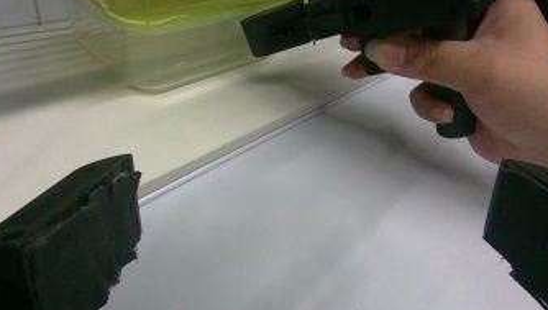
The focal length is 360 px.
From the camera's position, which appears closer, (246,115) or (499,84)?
(499,84)

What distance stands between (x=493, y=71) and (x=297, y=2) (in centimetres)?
10.7

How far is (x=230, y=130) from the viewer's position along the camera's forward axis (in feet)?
0.698

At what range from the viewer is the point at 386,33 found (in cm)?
17.8

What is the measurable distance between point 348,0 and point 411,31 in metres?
0.039

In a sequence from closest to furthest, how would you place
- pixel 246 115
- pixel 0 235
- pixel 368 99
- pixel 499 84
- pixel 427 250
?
pixel 0 235
pixel 499 84
pixel 427 250
pixel 246 115
pixel 368 99

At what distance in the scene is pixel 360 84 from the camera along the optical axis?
305 mm

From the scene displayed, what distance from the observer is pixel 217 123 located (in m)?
0.214

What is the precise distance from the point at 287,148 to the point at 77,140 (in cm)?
12.1

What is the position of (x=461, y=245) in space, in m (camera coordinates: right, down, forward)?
(0.112, 0.054, 0.209)

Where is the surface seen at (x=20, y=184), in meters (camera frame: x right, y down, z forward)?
(-0.110, 0.013, 0.155)

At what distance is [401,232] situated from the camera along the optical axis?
8.08 inches

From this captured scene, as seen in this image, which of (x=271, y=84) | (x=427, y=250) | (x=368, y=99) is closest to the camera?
(x=427, y=250)

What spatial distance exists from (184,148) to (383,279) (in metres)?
0.124

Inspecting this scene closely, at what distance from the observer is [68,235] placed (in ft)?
0.201

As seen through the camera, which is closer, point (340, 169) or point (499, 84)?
point (499, 84)

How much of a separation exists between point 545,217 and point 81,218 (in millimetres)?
92

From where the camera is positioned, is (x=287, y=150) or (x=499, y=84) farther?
(x=287, y=150)

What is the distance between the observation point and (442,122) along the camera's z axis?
8.48 inches

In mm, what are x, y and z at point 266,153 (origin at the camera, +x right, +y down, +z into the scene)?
(-5, -1, 226)

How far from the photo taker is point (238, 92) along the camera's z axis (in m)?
0.242

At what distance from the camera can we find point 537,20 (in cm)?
17.8

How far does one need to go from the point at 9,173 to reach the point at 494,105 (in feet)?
0.777
